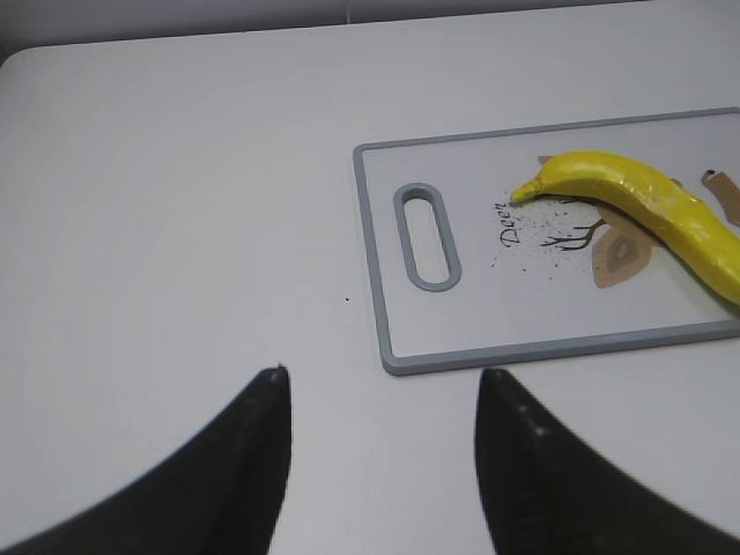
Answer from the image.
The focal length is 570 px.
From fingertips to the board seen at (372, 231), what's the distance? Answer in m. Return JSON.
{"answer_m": 0.306}
